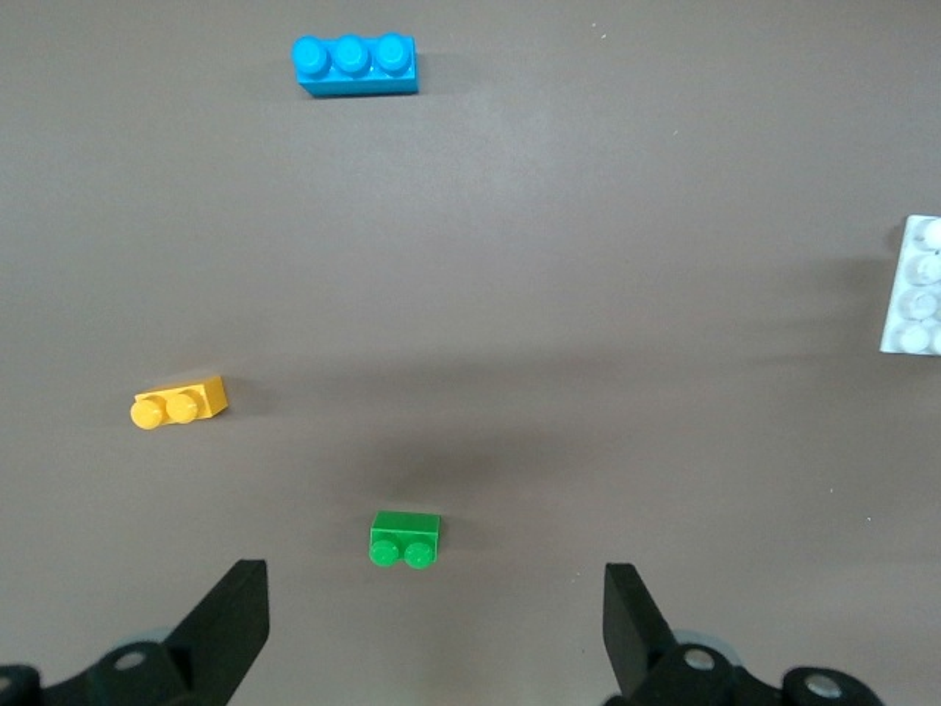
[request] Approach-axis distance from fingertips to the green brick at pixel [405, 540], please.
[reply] about 35.3 centimetres
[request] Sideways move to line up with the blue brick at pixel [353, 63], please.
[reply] 8.4 centimetres left
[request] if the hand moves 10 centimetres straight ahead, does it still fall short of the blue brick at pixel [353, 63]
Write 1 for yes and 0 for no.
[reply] 1
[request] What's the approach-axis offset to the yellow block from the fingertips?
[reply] about 32.1 centimetres
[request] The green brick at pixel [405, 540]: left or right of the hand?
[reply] left
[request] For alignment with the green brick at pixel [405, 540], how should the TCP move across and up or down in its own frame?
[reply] 5.5 centimetres left, 13.7 centimetres down
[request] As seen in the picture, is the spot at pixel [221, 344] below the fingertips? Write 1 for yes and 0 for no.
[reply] 0
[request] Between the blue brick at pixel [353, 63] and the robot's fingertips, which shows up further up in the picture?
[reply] the blue brick at pixel [353, 63]
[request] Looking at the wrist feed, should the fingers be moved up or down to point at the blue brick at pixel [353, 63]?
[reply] up
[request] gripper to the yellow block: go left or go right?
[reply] left
